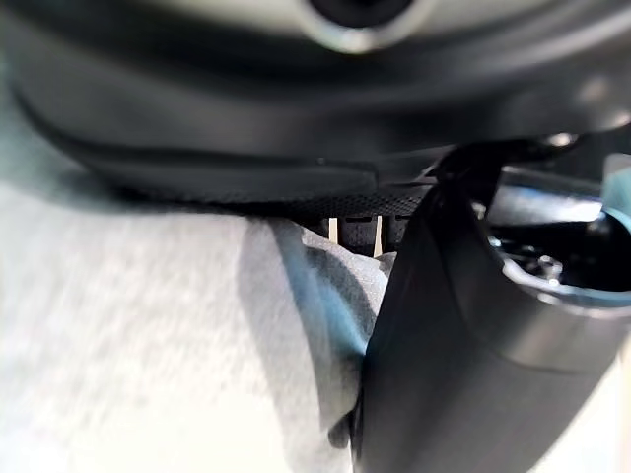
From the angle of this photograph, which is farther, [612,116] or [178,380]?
[178,380]

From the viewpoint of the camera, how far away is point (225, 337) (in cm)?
8.2

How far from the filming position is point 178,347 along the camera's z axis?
3.13 inches

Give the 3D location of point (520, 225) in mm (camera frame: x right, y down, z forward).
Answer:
(43, -5, 68)

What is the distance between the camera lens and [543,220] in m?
0.06

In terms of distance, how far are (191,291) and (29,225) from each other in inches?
1.43

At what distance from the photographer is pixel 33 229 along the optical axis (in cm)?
6.4

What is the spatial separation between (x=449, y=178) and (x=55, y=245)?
8.9 centimetres

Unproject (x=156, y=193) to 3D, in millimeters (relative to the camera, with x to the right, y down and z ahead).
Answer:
(-44, -14, 77)

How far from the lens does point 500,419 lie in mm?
73

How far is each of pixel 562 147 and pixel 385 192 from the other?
3.7 cm

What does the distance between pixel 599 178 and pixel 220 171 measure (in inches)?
3.12

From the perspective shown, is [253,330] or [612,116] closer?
[612,116]

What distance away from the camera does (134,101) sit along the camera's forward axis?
0.06 metres

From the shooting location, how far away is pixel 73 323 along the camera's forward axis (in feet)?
0.22

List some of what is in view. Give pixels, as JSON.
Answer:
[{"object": "cloth", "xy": [148, 345]}]

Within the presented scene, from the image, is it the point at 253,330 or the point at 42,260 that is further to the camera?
the point at 253,330

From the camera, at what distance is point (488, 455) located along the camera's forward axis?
80mm
